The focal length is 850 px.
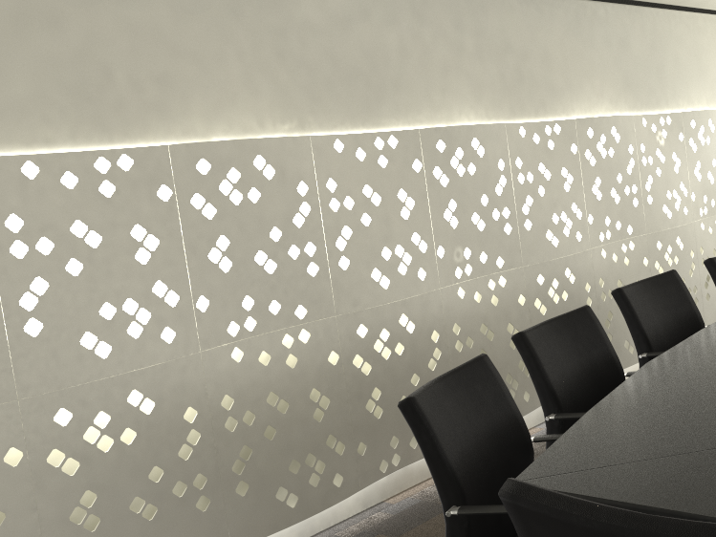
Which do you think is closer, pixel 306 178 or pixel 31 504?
pixel 31 504

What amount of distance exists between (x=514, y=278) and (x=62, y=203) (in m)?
2.16

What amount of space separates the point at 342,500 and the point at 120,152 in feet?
4.73

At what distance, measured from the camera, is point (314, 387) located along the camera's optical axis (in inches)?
117

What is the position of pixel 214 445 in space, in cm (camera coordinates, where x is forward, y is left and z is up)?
(266, 45, -56)

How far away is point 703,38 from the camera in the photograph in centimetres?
550

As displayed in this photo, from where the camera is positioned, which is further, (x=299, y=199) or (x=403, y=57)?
(x=403, y=57)

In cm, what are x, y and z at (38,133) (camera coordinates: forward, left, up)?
(236, 90, 38)

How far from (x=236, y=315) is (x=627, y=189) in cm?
278

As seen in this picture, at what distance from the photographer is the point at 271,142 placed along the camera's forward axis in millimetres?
2860

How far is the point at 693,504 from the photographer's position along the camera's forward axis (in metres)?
1.22

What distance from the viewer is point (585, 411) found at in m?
2.33

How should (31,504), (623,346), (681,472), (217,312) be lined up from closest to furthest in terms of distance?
(681,472) → (31,504) → (217,312) → (623,346)

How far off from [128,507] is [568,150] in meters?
2.77

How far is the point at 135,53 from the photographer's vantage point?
8.51 ft

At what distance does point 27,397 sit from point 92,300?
0.32 metres

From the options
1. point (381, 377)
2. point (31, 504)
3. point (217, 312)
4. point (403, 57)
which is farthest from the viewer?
point (403, 57)

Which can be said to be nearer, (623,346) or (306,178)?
(306,178)

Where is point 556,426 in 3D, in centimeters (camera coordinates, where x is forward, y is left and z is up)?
(219, -51, -40)

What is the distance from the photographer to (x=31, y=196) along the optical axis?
89.9 inches

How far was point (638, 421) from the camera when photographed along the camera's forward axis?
5.41ft

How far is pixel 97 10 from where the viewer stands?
8.23ft

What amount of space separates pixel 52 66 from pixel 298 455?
1.48 meters
